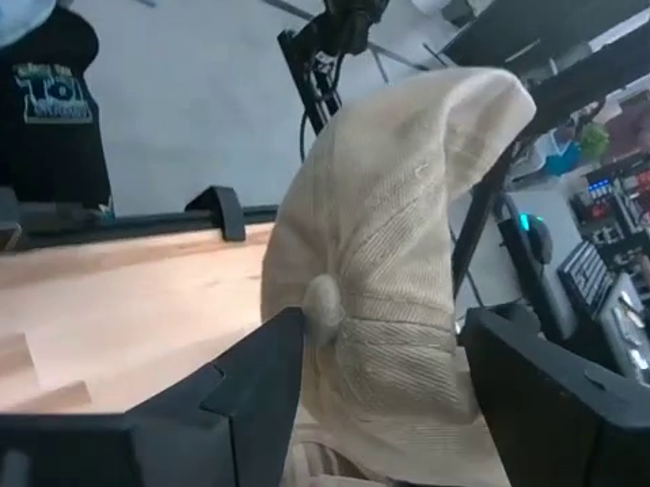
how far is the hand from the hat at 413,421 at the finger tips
The hat at 413,421 is 2.4 cm away.
